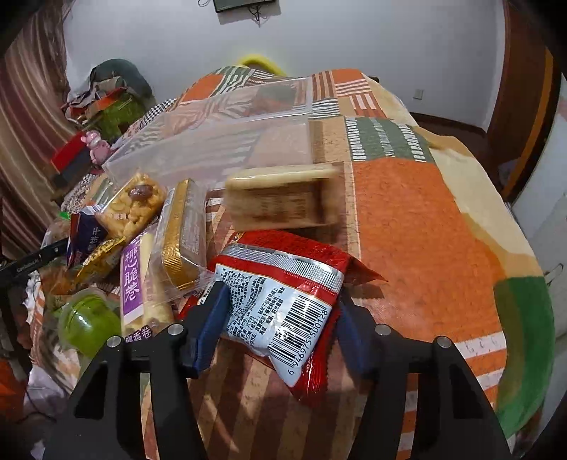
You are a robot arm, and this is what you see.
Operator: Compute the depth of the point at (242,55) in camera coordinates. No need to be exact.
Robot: 1.14 m.
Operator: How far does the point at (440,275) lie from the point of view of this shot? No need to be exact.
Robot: 0.12 m.
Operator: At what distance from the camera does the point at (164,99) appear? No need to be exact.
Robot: 1.39 m.
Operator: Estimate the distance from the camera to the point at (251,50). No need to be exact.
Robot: 1.11 m.
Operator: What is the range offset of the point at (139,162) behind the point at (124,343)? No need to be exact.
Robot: 0.13 m.
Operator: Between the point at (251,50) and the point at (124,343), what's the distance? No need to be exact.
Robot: 1.69 m.
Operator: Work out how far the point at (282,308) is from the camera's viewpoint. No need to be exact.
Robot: 0.10 m.
